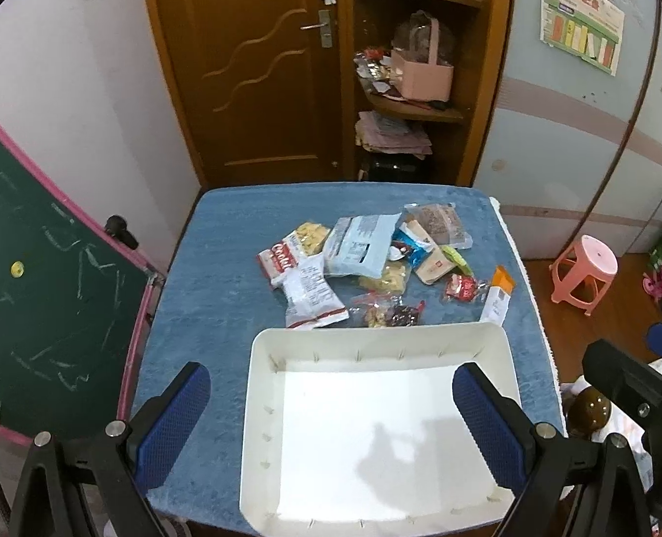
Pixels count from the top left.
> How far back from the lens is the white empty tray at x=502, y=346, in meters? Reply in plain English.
Relative to the camera, the white empty tray at x=502, y=346 sits at a depth of 0.327 meters.
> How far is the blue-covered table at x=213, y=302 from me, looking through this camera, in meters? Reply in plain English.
The estimated depth of the blue-covered table at x=213, y=302 from the camera is 0.477 meters.
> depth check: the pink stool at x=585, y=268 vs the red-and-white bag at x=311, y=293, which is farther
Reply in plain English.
Ranking the pink stool at x=585, y=268 and the red-and-white bag at x=311, y=293 by depth, the farther comes out as the pink stool.
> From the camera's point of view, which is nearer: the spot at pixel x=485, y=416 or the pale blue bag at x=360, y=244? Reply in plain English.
Between the spot at pixel x=485, y=416 and the pale blue bag at x=360, y=244, the one that comes first in depth is the spot at pixel x=485, y=416.
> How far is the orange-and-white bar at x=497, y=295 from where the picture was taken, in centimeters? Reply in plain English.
The distance between the lens and the orange-and-white bar at x=497, y=295 is 42.7 centimeters.
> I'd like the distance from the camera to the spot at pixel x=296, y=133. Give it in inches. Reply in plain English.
The range from the camera to the spot at pixel x=296, y=133 is 57.9 inches.
